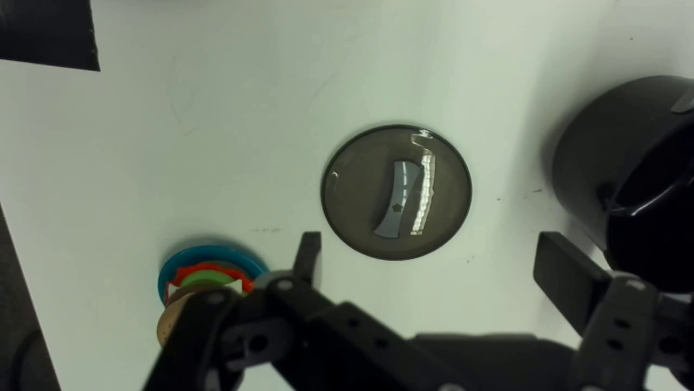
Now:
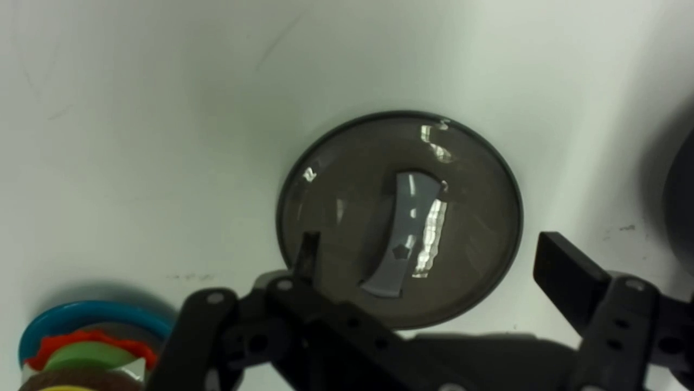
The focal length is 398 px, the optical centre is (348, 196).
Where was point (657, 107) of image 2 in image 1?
[547, 119]
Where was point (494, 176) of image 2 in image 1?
[453, 162]
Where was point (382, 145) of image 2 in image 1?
[385, 145]
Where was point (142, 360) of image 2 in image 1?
[239, 281]
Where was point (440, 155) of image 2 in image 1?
[421, 151]
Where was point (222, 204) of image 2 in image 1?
[287, 183]
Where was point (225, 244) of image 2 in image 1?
[288, 208]
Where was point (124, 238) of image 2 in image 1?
[225, 206]
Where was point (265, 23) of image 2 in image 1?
[315, 77]
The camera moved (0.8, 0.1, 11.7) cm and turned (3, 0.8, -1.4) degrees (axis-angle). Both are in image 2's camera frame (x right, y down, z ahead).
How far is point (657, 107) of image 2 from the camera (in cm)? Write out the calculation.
Match in image 1: (547, 119)
Lens distortion: small
Corrected for the turn = (547, 119) rotated by (-3, -0.8, 1.4) degrees = (540, 146)
Disparity in x = 540 - 657 = -117 px
Pixels from centre = 540 - 348 = 192 px
Depth = (focal length · move right - pixels from centre · move ahead) / disparity = (398 · 0.8 - 192 · 11.7) / (-117) = (318.4 - 2246.4) / (-117) = -1928 / (-117) = 16.5 cm
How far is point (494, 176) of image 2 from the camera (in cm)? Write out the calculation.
Match in image 1: (453, 162)
Lens distortion: small
Corrected for the turn = (453, 162) rotated by (-3, -0.8, 1.4) degrees = (447, 185)
Disparity in x = 447 - 494 = -47 px
Pixels from centre = 447 - 348 = 99 px
Depth = (focal length · move right - pixels from centre · move ahead) / disparity = (398 · 0.8 - 99 · 11.7) / (-47) = (318.4 - 1158.3) / (-47) = -839.9 / (-47) = 17.9 cm
